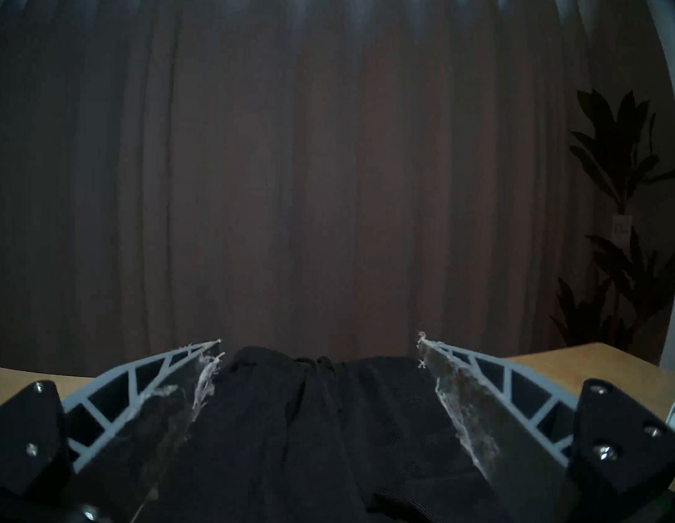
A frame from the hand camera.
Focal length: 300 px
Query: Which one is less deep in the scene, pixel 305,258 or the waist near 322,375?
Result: The waist near 322,375.
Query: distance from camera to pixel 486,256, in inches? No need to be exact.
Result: 46in.
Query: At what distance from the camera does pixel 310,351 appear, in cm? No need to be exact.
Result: 115cm.
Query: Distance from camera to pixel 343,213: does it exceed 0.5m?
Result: Yes.
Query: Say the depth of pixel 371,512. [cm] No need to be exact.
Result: 22cm.
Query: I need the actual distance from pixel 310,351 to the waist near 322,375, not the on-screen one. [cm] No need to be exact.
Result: 77cm.
